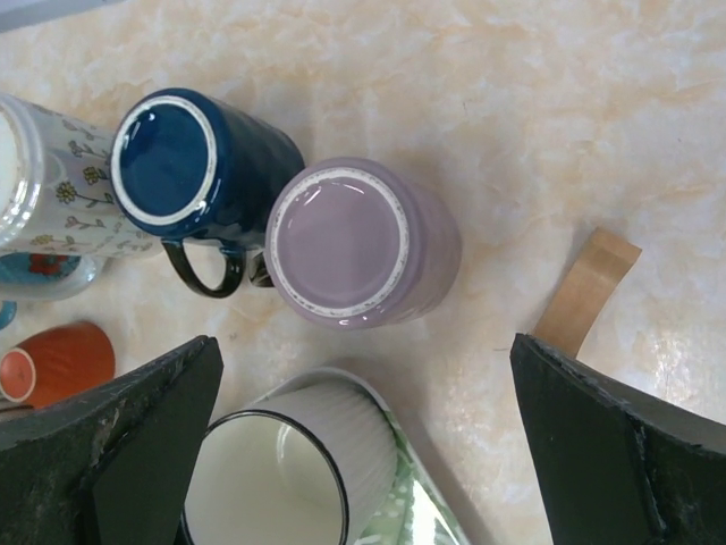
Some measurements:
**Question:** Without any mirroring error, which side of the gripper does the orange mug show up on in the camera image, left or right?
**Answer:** left

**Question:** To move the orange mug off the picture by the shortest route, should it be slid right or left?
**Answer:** left

